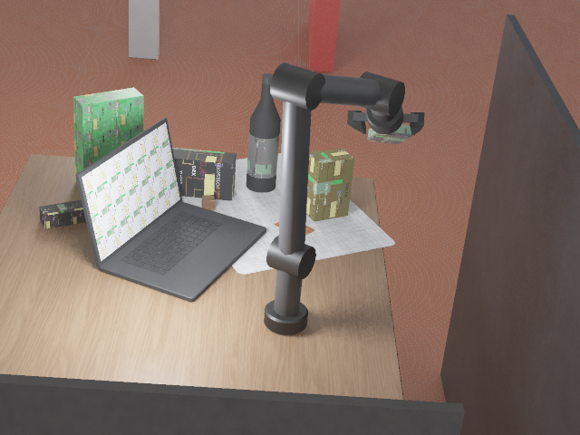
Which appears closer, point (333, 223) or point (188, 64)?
point (333, 223)

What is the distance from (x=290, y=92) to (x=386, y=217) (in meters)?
2.110

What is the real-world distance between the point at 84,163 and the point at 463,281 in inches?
41.87

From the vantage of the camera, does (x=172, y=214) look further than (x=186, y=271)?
Yes

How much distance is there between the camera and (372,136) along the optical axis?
7.536 ft

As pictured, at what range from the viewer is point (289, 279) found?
80.98 inches

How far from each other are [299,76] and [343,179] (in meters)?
0.700

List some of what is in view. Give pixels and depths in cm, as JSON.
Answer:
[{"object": "box", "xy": [329, 184], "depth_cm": 248.3}]

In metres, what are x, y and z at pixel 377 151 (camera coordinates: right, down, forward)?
(0.369, -0.277, 4.386)

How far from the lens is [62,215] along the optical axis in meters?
2.396

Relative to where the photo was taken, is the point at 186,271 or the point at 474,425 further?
the point at 474,425

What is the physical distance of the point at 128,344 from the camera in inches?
80.18

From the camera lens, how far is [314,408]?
1.455 m

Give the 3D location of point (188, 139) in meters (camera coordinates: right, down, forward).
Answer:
(-0.427, -0.328, 4.354)

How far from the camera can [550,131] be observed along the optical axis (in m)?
2.076

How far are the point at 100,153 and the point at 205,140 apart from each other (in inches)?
72.09

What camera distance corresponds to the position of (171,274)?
224.6cm

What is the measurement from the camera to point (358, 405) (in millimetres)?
1454
